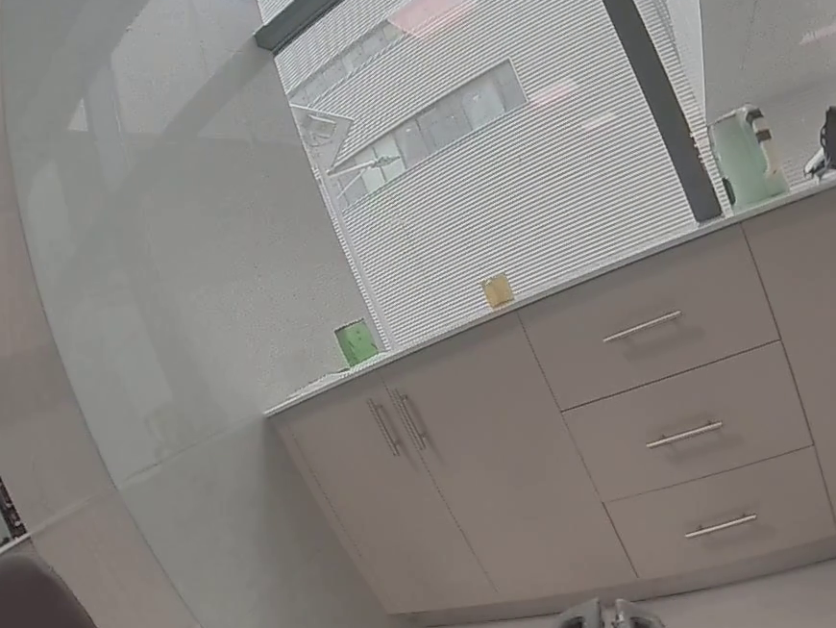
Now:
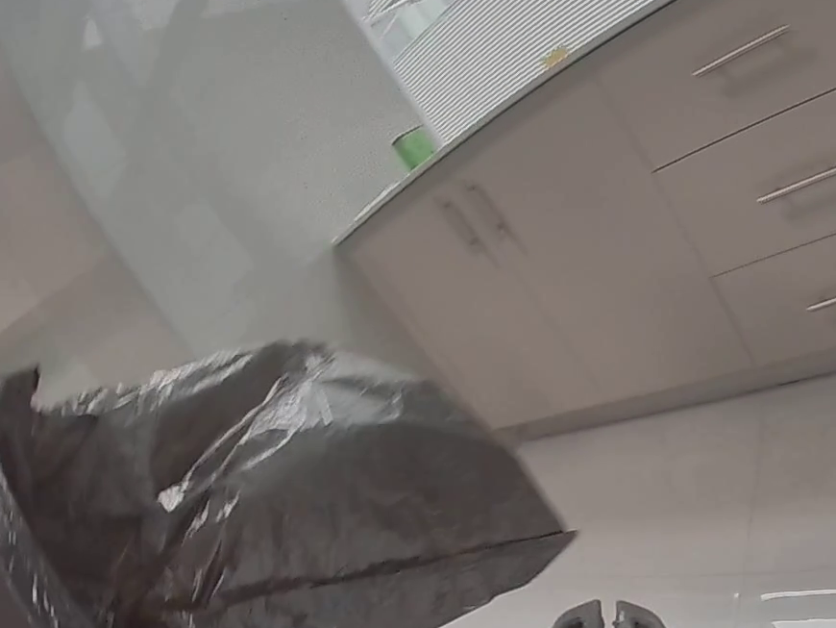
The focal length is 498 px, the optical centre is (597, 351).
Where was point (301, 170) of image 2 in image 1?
[248, 339]
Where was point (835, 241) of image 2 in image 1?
[711, 482]
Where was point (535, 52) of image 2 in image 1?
[476, 269]
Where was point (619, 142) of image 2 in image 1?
[535, 383]
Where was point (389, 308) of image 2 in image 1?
[306, 484]
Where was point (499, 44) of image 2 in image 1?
[445, 256]
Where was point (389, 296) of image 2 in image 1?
[308, 473]
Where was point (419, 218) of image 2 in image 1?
[350, 412]
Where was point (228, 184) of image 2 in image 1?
[180, 340]
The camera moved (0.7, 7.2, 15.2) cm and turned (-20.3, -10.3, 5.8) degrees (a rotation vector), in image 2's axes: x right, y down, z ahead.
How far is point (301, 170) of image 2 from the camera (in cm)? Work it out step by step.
Match in image 1: (248, 339)
Lens distortion: too large to triangulate
Estimated depth ≈ 108.8 cm
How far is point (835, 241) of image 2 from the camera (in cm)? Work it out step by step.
Match in image 1: (711, 482)
Lens distortion: too large to triangulate
Estimated depth ≈ 78.7 cm
